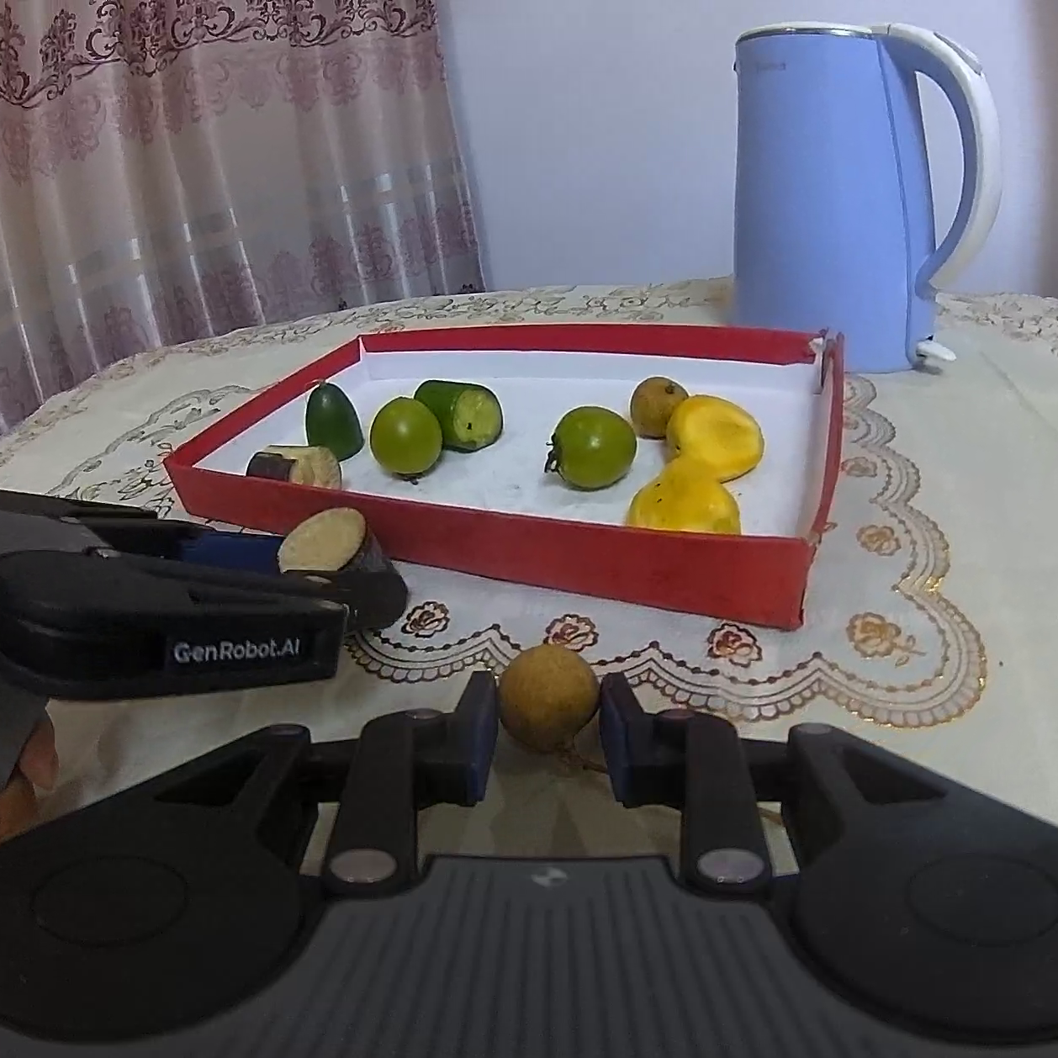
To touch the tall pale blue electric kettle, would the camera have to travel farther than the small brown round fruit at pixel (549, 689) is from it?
yes
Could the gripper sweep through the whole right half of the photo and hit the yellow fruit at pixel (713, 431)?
yes
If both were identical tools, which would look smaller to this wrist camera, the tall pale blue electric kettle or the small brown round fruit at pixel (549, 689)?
the tall pale blue electric kettle
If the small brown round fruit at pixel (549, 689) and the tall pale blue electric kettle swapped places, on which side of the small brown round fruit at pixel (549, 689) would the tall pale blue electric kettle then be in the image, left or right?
left
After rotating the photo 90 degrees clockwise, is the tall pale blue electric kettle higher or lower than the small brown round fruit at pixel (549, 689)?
lower
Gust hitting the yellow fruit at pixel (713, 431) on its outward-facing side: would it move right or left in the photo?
left
